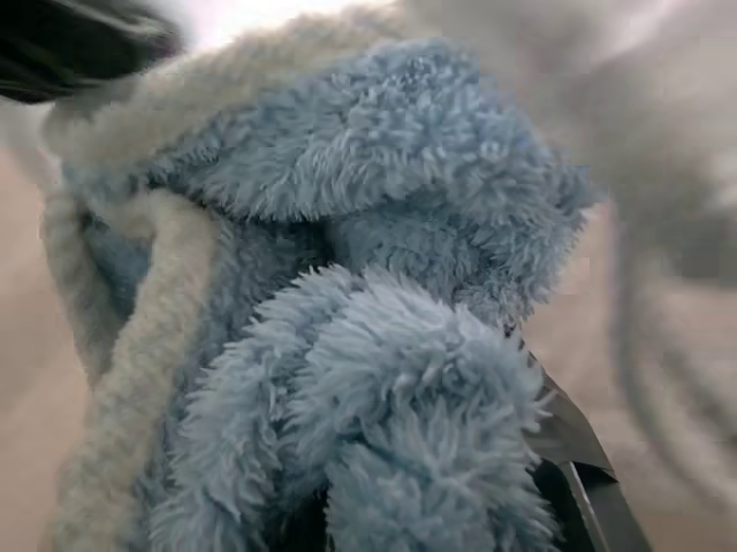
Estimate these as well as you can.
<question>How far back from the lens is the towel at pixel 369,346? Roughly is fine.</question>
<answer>Approx. 2 inches</answer>
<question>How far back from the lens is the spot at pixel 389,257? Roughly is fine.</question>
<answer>Approx. 3 inches</answer>
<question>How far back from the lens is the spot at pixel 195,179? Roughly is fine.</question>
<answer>Approx. 3 inches</answer>
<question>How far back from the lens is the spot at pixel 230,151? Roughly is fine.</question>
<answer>Approx. 3 inches</answer>
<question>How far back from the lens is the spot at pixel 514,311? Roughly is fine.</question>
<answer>Approx. 3 inches</answer>
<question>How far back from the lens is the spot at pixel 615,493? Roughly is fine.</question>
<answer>Approx. 2 inches</answer>
